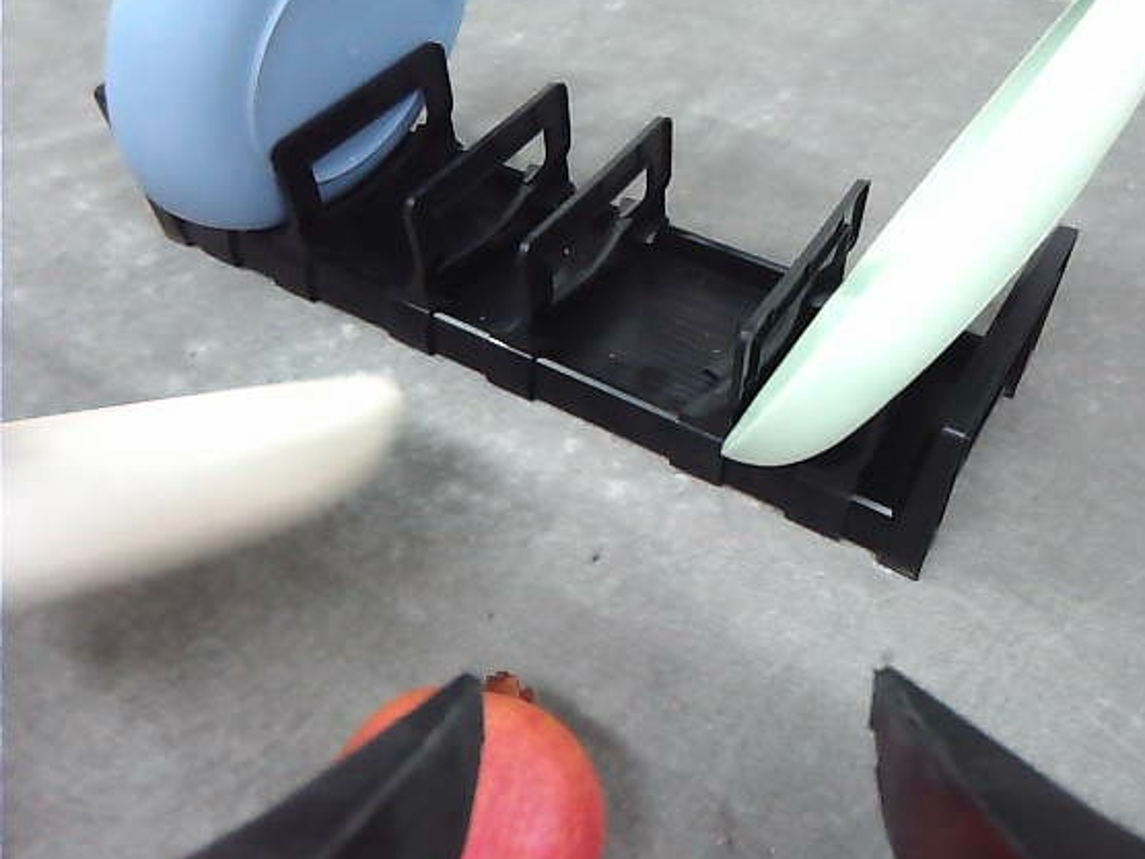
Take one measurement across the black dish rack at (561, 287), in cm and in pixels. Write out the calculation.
True span ≈ 12.9 cm
Opposite edges: (537, 399), (665, 120)
Apparent span = √((665 − 537)² + (399 − 120)²) = 307 px
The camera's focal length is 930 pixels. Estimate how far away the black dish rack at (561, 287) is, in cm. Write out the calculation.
Distance = focal length × true span ÷ apparent span = 930 × 12.9 ÷ 307 = 39.1 cm
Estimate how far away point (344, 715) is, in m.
0.308
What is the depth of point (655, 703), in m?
0.311
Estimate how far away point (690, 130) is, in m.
0.524
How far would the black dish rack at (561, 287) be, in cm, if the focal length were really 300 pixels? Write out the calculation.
Distance = focal length × true span ÷ apparent span = 300 × 12.9 ÷ 307 = 12.6 cm
